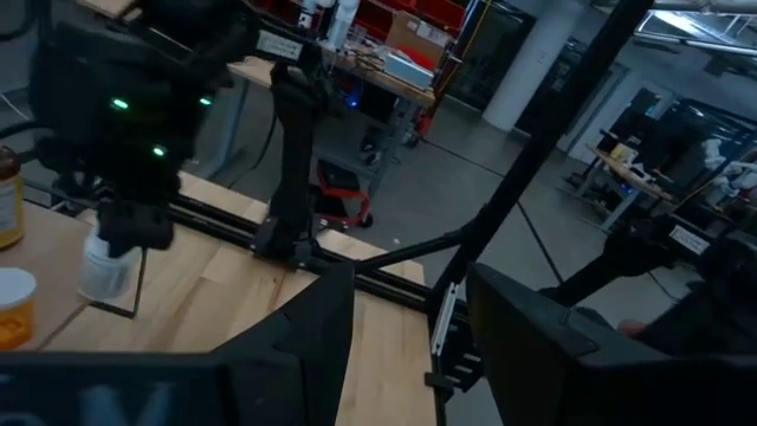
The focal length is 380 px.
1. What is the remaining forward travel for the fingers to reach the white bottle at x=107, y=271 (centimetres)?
26.2 centimetres
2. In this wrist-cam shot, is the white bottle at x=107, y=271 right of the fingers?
No
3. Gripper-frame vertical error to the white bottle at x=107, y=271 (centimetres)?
Down 13.7 centimetres
